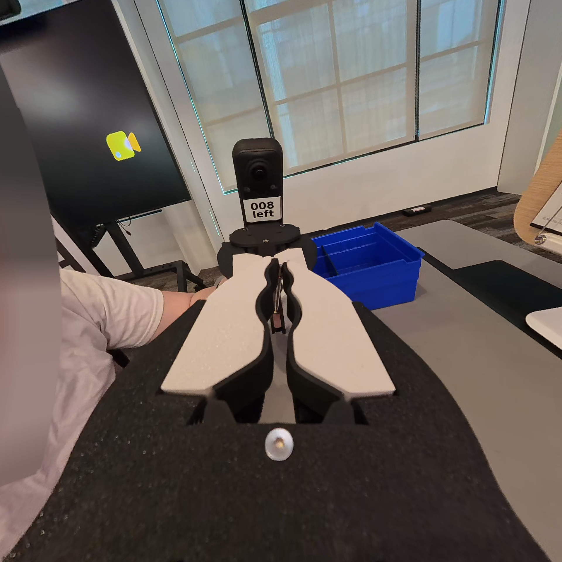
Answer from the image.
Give the depth of the spot at pixel 164,97 relative to the camera. Report lengths in cm.
213.9 cm

Find the real distance, not the image one, between the spot at pixel 164,97 and the spot at pixel 325,96. Report lengths in cm.
155.1 cm

Compute the depth of the spot at pixel 488,377 in camera coordinates. Report lengths in cm.
30.3 cm

